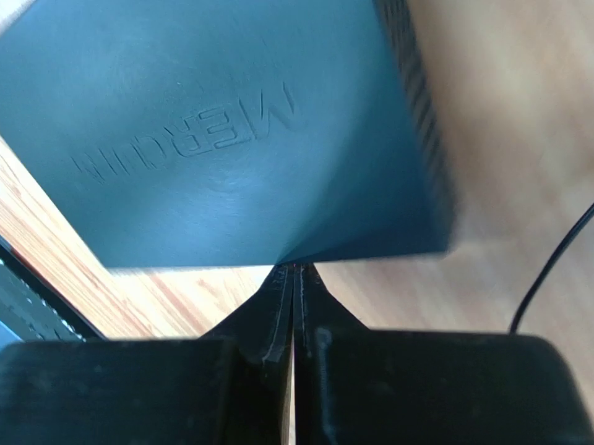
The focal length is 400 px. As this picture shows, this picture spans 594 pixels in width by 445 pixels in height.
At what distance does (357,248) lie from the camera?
0.117 m

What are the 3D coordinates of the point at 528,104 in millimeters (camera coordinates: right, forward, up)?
(57, 99, 29)

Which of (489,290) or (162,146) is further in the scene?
(489,290)

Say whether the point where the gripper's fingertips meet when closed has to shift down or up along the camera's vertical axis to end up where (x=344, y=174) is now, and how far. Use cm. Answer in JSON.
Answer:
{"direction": "up", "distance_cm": 2.9}

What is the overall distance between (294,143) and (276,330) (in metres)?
0.047

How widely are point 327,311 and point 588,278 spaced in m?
0.085

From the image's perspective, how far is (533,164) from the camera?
0.349 ft

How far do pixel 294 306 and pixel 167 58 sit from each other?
0.067 metres

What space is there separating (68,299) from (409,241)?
286 millimetres

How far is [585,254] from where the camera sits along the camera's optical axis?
0.115m

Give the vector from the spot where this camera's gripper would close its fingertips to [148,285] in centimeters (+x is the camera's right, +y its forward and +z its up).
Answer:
(-8.6, 8.6, -2.1)

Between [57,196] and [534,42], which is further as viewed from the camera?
[57,196]

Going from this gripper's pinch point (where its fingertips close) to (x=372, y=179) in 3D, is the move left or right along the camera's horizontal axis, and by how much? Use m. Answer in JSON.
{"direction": "right", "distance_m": 0.021}

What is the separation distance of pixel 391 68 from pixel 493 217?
0.062m

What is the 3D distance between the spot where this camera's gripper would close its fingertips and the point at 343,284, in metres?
0.028

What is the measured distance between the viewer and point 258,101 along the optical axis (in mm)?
96

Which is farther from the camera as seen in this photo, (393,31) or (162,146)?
(162,146)

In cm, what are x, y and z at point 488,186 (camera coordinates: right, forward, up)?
(5.5, 11.5, 1.0)

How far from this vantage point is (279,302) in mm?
99

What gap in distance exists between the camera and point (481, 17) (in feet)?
0.301

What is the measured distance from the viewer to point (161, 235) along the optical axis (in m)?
0.130

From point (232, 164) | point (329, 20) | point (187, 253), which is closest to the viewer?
point (329, 20)

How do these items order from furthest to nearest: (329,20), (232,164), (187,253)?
1. (187,253)
2. (232,164)
3. (329,20)

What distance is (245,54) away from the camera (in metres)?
0.090

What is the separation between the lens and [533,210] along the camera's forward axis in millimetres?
114

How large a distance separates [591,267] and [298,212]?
88mm

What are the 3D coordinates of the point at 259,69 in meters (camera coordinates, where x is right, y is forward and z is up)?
(-0.009, 0.092, 0.035)
